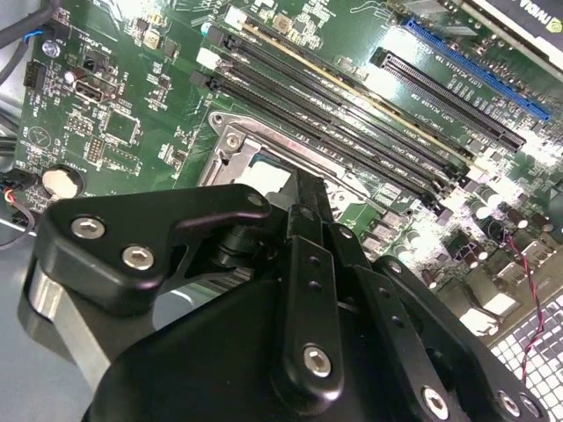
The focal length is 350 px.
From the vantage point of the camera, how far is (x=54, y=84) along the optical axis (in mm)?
183

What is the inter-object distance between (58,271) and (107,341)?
0.056 feet

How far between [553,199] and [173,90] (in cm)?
23.0

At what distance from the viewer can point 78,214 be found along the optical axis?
0.237 ft

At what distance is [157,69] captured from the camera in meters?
0.178

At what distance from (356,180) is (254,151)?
0.204 ft

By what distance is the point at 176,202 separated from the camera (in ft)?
0.301

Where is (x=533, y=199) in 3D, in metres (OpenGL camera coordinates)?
(0.154, 0.006, -0.209)

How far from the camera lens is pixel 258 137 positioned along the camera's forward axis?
19.1 centimetres

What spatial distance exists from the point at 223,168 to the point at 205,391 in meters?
0.152

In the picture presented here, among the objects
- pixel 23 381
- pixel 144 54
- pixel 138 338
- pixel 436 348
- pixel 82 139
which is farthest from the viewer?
pixel 23 381

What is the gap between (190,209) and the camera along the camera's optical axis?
0.302 ft

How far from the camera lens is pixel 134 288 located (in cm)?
6.6

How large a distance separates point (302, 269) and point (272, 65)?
12.4cm

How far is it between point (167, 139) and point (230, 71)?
0.054 meters

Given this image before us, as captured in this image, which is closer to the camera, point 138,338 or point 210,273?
point 138,338

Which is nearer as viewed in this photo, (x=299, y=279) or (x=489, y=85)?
(x=299, y=279)

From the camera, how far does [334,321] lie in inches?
2.94

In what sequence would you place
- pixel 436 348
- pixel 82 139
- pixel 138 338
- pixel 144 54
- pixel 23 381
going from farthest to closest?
pixel 23 381, pixel 82 139, pixel 144 54, pixel 436 348, pixel 138 338

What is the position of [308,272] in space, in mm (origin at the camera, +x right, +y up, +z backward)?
(7, -16, -86)

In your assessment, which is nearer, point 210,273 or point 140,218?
point 140,218

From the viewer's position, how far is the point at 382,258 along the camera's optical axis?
121 mm

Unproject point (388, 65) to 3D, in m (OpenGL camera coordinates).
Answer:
(0.052, 0.070, -0.167)
